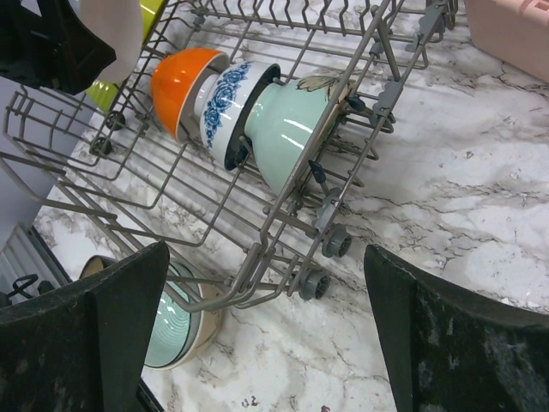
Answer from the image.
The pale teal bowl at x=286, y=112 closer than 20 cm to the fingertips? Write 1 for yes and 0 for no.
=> 1
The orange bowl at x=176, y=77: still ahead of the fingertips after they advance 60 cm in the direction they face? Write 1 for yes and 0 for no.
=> 0
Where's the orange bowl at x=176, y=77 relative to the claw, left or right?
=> Left.
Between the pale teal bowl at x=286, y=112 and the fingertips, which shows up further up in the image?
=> In the image, the pale teal bowl at x=286, y=112 appears further up.
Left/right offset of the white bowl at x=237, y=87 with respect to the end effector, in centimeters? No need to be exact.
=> Probably 3 cm to the left.
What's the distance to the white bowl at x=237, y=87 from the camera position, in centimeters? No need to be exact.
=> The depth is 30 cm.
